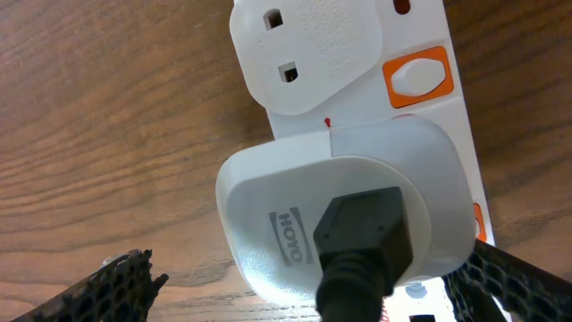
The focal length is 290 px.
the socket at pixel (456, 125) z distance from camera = 95 mm
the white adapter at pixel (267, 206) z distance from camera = 78 mm
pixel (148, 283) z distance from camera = 91 mm
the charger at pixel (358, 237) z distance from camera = 45 mm
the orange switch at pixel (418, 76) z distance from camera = 92 mm
